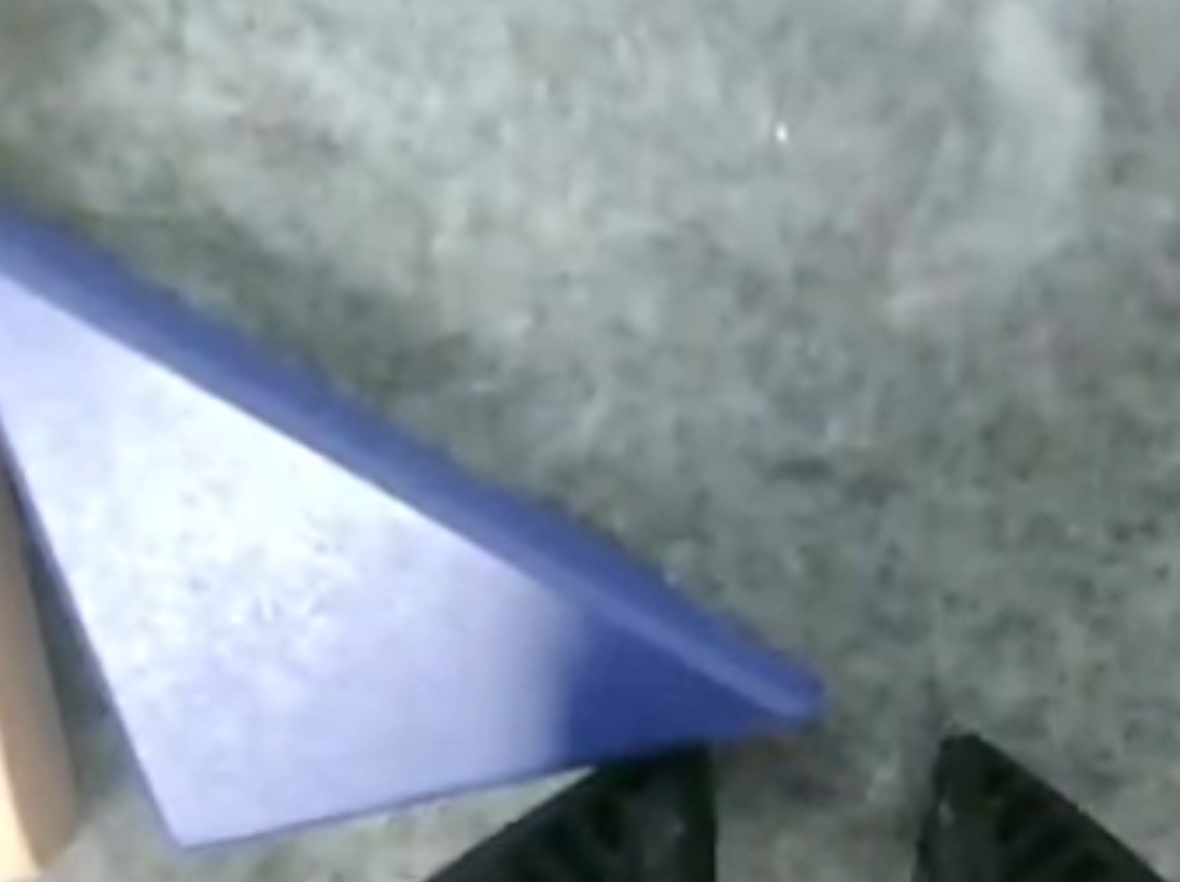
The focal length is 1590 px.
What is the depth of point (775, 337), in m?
0.11
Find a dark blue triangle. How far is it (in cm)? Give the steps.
Pixel: (334, 624)
Endpoints: (159, 807), (381, 422)
Size in the image = √((381 - 159)² + (807 - 422)²) = 444 px
Real size ≈ 3.1 cm
Distance from the camera = focal length × real size / size in the image = 1590 × 3.1 / 444 = 11.1 cm
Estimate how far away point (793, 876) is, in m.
0.12
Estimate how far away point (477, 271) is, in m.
0.11
